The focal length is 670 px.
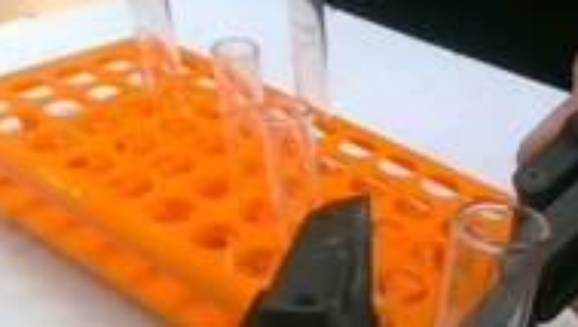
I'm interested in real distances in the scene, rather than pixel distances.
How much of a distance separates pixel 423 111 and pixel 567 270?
0.316 meters

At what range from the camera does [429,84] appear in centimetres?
47.6

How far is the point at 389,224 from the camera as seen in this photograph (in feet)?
0.865

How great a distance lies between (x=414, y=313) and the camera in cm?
21.9

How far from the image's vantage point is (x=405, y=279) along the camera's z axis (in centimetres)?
23.6

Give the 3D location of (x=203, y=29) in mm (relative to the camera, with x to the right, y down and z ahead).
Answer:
(-60, -99, 534)

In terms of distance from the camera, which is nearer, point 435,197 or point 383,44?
point 435,197

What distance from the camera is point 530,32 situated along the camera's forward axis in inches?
43.21

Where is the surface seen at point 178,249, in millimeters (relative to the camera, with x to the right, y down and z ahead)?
(-37, 31, 243)

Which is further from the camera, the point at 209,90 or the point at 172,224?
the point at 209,90

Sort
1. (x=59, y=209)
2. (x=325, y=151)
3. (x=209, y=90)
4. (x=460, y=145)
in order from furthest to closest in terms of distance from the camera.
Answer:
(x=460, y=145) → (x=209, y=90) → (x=325, y=151) → (x=59, y=209)

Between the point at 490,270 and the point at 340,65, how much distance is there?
0.405 meters

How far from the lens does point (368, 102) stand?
0.447 m

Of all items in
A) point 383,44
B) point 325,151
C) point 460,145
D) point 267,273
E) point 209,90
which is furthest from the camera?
point 383,44

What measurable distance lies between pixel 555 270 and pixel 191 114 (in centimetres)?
22.3

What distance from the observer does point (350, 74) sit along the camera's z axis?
0.482 m

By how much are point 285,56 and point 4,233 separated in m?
0.244

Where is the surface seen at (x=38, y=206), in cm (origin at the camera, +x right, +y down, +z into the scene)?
(-10.3, 1.9, 30.4)

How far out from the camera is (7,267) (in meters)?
0.304

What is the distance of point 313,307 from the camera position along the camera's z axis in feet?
0.240

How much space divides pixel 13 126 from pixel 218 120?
8.4 cm

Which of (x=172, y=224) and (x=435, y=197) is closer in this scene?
(x=172, y=224)

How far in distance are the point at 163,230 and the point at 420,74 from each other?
29.0cm
